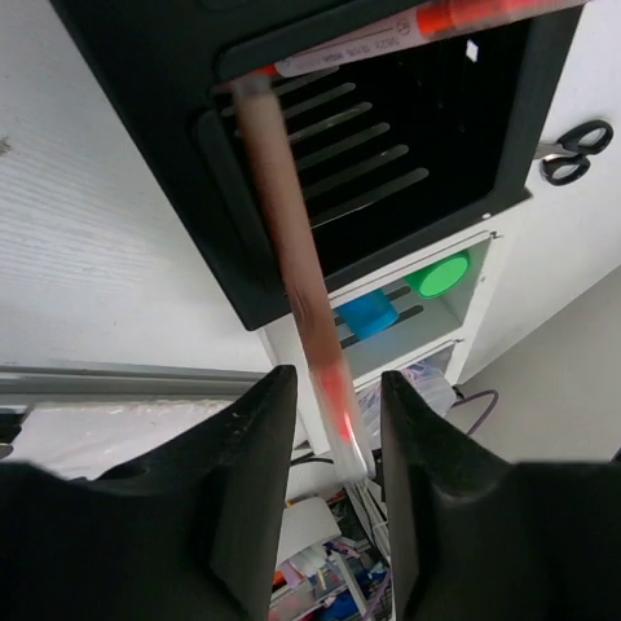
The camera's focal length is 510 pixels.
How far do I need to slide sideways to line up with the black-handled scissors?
18.3 centimetres to the right
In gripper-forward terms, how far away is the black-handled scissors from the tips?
29.6 centimetres
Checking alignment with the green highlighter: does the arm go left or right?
right
